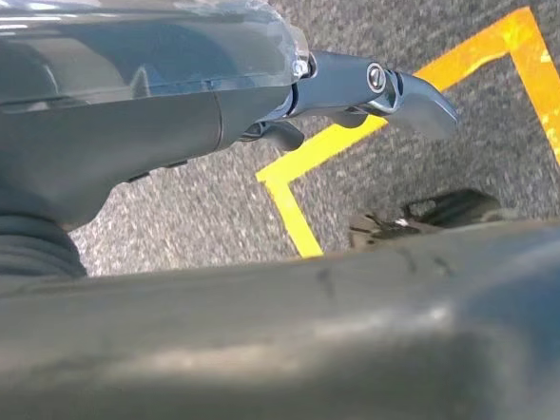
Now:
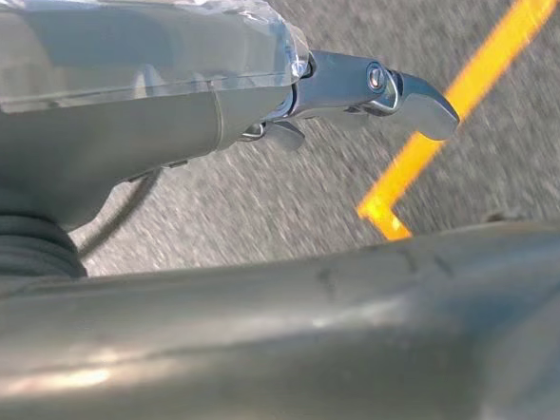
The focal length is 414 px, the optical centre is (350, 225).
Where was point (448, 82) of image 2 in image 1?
hidden
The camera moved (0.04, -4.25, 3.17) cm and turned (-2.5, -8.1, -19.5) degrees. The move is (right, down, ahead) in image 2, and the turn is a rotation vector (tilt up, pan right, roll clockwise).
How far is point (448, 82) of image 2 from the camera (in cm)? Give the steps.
In image 1: hidden, so can't triangulate
Estimated depth: about 56.2 cm
